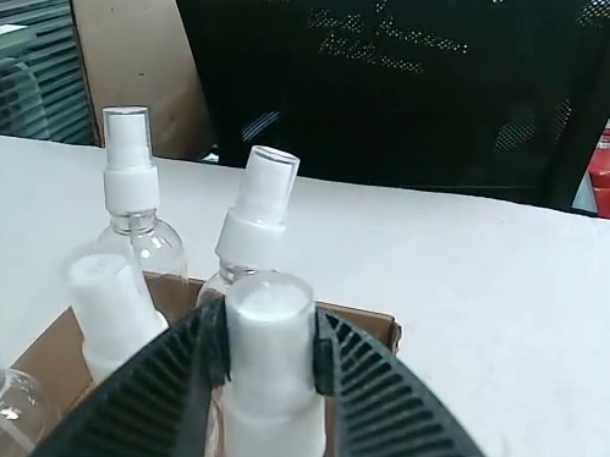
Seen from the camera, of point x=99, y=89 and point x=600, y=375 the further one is point x=99, y=89.
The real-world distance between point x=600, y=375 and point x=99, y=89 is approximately 38.7in.
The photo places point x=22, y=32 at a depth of 38.4in.
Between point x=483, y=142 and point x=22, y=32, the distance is 33.3in.
